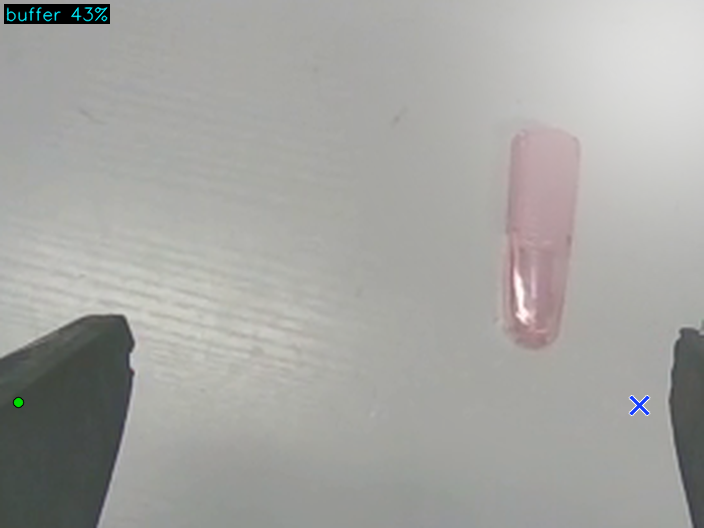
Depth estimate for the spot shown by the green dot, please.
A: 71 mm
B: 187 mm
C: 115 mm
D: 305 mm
C

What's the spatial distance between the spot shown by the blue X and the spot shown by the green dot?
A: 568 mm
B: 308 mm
B

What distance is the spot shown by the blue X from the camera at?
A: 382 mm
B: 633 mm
A

